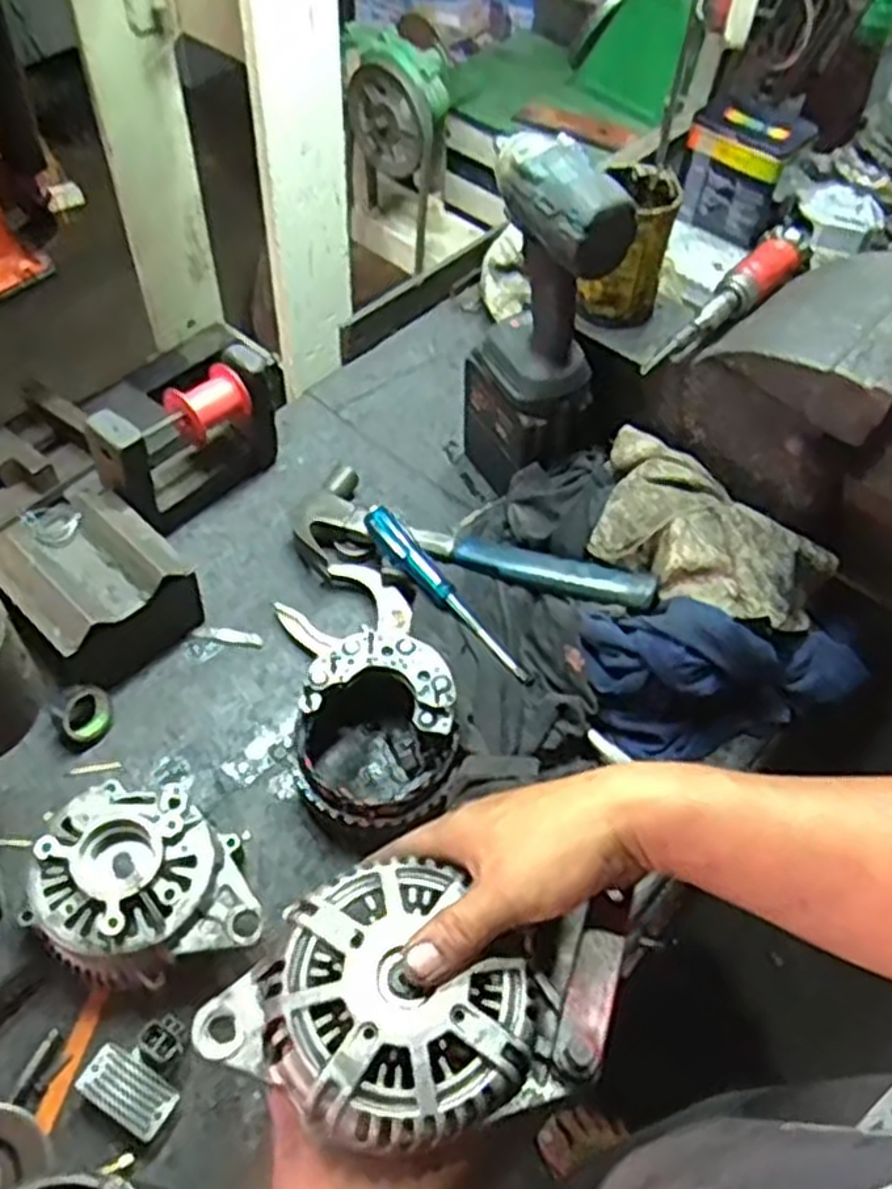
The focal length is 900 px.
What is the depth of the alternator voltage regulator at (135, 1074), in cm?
57.6
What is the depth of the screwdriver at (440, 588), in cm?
76.3
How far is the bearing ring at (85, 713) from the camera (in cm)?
70.6
